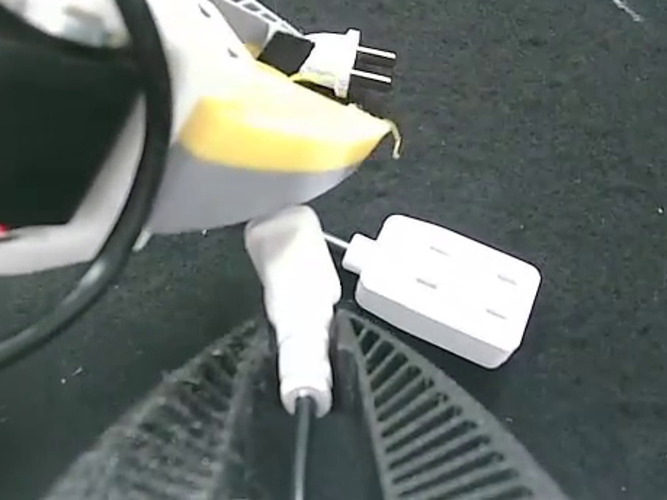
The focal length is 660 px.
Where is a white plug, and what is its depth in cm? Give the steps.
Pixel: (294, 269)
Opposite edges: (269, 320), (335, 305)
Apparent size = sqrt((335 - 269)**2 + (320 - 305)**2) = 68 px
Physical size ~ 1.3 cm
Depth = focal length * physical size / apparent size = 660 * 1.3 / 68 = 12.6 cm
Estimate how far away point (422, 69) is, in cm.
25.9
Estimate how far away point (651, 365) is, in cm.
21.0
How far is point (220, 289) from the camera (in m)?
0.203
